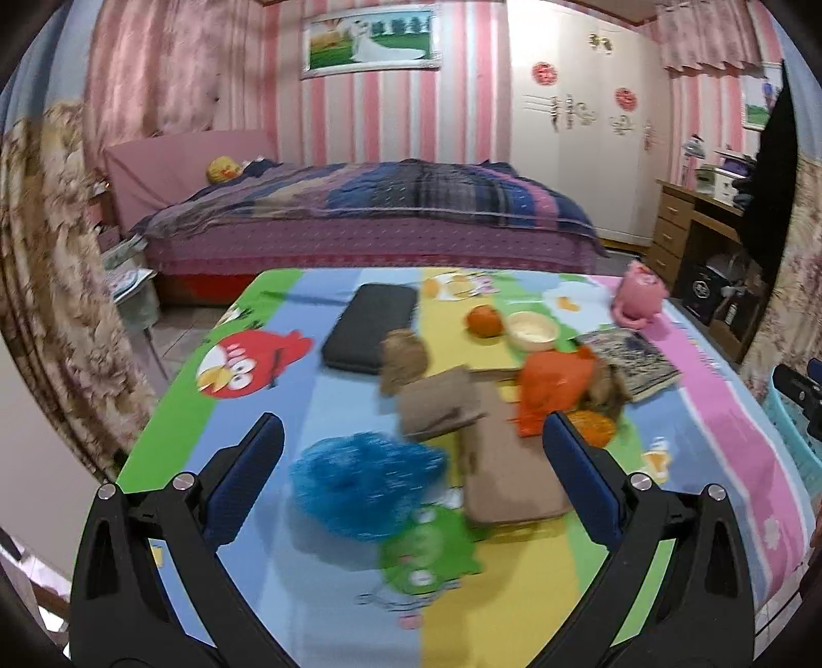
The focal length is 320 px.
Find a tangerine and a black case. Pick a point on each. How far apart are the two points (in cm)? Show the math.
Tangerine: at (483, 320), depth: about 34.2 cm
Black case: at (370, 326), depth: about 33.8 cm
Offset in the image plane: about 12.2 cm
Depth offset = 34.2 - 33.8 = 0.4 cm
Distance = sqrt(offset in the image plane^2 + depth offset^2) = sqrt(12.2^2 + 0.4^2) = 12.2 cm
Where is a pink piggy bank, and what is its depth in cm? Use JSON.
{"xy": [640, 298], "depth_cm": 34.9}
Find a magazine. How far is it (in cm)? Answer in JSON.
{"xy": [632, 362], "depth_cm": 27.8}
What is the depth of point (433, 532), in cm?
16.9
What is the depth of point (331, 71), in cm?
222.0
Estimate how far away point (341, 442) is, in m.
0.181
